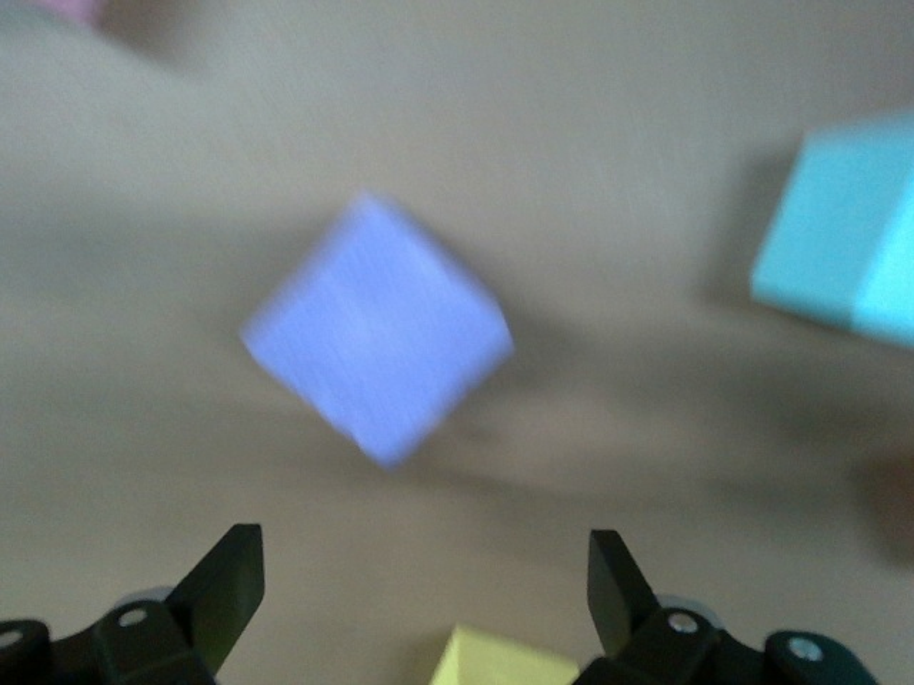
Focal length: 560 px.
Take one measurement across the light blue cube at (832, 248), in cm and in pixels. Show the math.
Real size ≈ 7.6 cm
Endpoints: (832, 129), (832, 324)
Apparent size = 324 − 129 = 195 px
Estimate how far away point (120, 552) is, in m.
0.251
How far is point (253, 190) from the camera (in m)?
0.211
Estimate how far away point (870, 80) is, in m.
0.201
